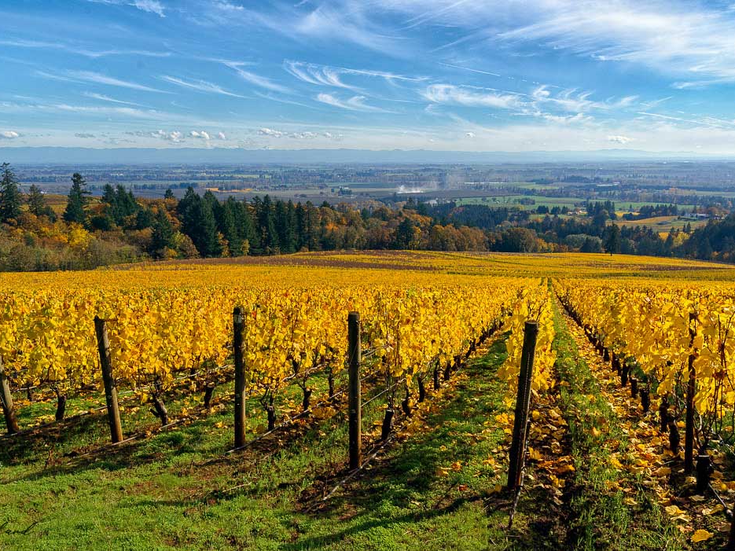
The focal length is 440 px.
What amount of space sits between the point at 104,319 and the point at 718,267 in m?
79.1

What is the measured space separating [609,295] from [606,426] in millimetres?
9656

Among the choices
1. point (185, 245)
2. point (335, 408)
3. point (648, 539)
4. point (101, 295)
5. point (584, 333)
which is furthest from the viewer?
point (185, 245)

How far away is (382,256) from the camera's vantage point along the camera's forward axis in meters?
72.5

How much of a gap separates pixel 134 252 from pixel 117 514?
70212mm

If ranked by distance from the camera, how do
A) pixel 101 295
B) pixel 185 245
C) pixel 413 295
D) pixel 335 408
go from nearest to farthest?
pixel 335 408 → pixel 413 295 → pixel 101 295 → pixel 185 245

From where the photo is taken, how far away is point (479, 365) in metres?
13.0

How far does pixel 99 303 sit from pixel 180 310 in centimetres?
223

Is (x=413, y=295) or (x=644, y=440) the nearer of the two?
(x=644, y=440)

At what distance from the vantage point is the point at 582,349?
15.4 m

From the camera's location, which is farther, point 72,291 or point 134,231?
point 134,231

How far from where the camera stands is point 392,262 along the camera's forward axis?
6351cm

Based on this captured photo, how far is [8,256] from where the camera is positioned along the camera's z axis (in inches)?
2034

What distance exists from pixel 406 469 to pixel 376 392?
3.58 meters

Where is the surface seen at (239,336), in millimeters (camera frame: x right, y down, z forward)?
(-2039, 977, 6846)

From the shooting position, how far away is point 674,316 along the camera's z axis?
6337 millimetres

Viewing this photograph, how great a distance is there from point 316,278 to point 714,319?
1311 inches

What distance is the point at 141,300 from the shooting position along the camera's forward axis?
12810 millimetres

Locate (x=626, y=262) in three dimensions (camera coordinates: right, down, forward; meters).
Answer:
(39.89, -1.90, 68.89)

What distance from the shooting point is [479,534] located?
4.95 m

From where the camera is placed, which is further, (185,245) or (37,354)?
(185,245)

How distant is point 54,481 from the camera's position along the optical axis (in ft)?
20.1

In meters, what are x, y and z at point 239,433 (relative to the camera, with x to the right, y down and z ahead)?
(-2.13, 2.62, 7.15)
